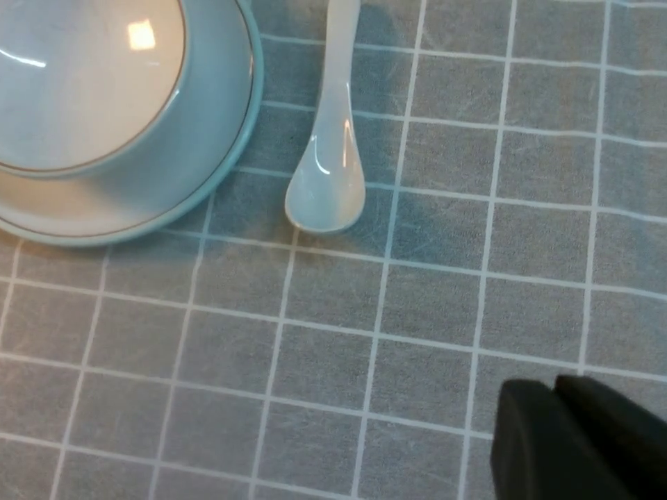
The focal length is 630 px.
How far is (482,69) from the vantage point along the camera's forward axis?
1.117ft

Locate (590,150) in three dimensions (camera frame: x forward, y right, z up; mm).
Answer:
(327, 131, 51)

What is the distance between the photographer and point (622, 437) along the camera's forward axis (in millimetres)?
90

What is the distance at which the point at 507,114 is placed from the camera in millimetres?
334

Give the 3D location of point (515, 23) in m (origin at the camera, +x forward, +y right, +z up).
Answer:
(0.345, 0.097, 0.122)

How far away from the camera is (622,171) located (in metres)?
0.323

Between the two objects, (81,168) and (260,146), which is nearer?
(81,168)

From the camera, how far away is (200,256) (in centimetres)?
32.6

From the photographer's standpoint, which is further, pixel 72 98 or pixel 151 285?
pixel 151 285

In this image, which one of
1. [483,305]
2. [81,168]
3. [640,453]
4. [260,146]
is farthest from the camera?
[260,146]

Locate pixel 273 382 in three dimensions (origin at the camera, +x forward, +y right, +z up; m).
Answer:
(0.309, -0.030, -0.065)

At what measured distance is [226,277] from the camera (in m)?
0.322

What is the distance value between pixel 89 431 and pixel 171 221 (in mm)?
112

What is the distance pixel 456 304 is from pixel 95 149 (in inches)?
7.36

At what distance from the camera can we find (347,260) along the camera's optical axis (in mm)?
321

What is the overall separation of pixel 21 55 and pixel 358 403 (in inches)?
9.25

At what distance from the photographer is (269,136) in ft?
1.110

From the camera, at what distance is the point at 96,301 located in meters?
0.324

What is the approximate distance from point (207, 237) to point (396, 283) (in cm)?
10.1

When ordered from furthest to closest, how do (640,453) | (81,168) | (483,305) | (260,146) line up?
(260,146), (483,305), (81,168), (640,453)

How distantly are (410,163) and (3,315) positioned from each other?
22.6 centimetres

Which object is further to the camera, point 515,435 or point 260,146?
point 260,146

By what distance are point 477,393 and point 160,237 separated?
0.585ft
